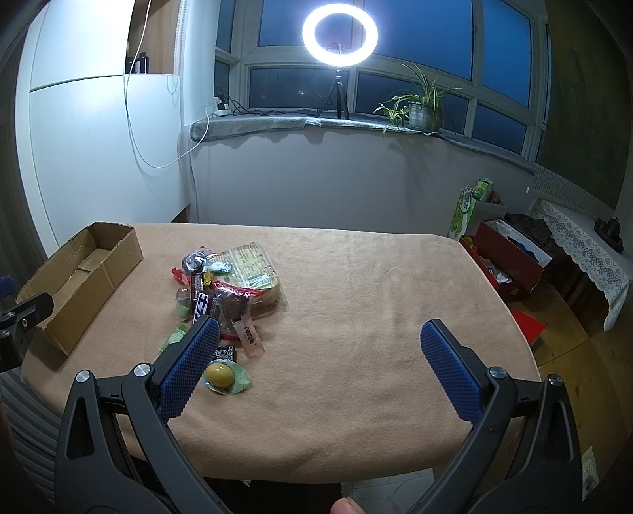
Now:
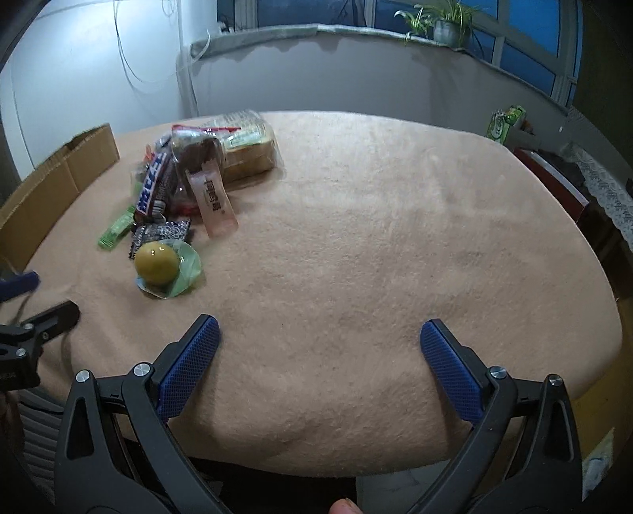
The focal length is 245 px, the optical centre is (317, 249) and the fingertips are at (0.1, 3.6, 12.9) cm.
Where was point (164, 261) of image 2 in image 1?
[225, 374]
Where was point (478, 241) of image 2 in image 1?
[411, 352]
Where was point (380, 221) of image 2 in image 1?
[348, 346]
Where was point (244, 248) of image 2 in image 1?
[271, 366]
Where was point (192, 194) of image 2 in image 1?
[233, 330]
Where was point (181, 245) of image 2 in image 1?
[233, 364]
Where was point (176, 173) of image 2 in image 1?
[220, 315]
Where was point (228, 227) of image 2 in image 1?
[259, 352]
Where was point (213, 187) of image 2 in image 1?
[249, 330]
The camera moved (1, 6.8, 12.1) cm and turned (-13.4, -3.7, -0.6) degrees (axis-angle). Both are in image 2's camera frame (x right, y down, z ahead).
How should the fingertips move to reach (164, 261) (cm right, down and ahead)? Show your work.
Same point in image 1: (225, 374)
Lens distortion: large, but it has little effect on this depth
With the camera's turn undone = (225, 374) rotated by (13.4, 3.7, 0.6) degrees = (249, 306)
Parallax in x = 249 - 164 = 85 px
Pixels from centre = 249 - 317 = -68 px
Depth = (focal length × move right - pixels from centre × move ahead) / parallax = (245 × 1 - (-68) × 12.1) / 85 = (245 - (-822.8)) / 85 = 1067.8 / 85 = 12.6 cm
Right of the camera ≈ -9.2 cm
Down from the camera ≈ 0.7 cm
From the fingertips = (right, down, depth) - fingertips = (-9.2, 0.7, 12.6) - (0.1, 3.6, 12.9) = (-9.3, -2.9, -0.3) cm
Between the fingers? no
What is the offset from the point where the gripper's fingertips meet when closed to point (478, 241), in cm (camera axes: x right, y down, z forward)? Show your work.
Same point in image 1: (411, 352)
Lens distortion: too large to triangulate
Estimated depth ≈ 15.4 cm
Right of the camera ≈ 12.0 cm
Down from the camera ≈ -0.6 cm
From the fingertips = (right, down, depth) - fingertips = (12.0, -0.6, 15.4) - (0.1, 3.6, 12.9) = (11.9, -4.2, 2.5) cm
Between the fingers? no
